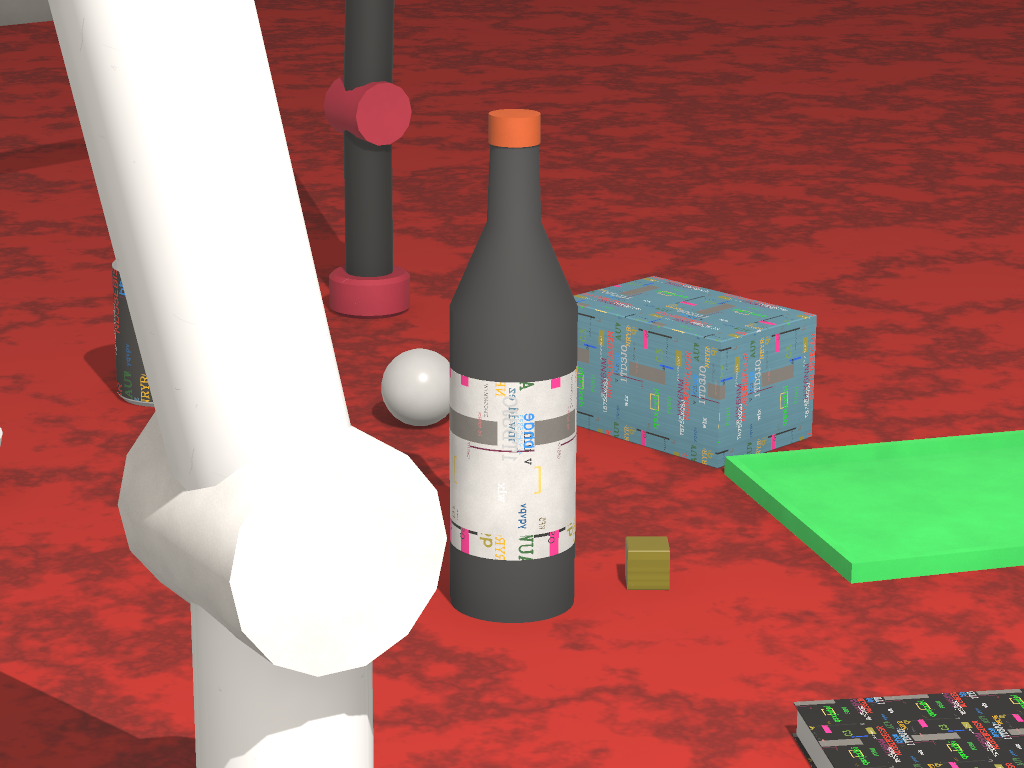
How far is the surface at (394, 76) from me, looking through this camera?
A) 6.7 ft B) 2.4 ft C) 11.0 ft D) 4.0 ft
-> C
How far is the ball located at (417, 387) from me, looking through this camera?
A) 5.9 ft B) 3.1 ft
-> A
How far is the bottle located at (513, 400) from me, looking through this camera?
A) 8.4 ft B) 15.3 ft C) 4.6 ft
-> C
How far is the block located at (647, 563) from me, looking through this camera?
A) 4.9 ft B) 2.6 ft C) 0.7 ft D) 1.3 ft
-> A
How far is the box located at (694, 370) from me, looking through this camera?
A) 8.8 ft B) 3.7 ft C) 5.7 ft
-> C
How far is the surface at (899, 139) from me, looking through this camera?
A) 4.6 ft B) 6.7 ft C) 9.6 ft
-> C
Tell me the distance from the viewpoint to the surface at (887, 108).
A) 10.3 ft B) 108.0 ft C) 49.4 ft D) 22.6 ft
-> A
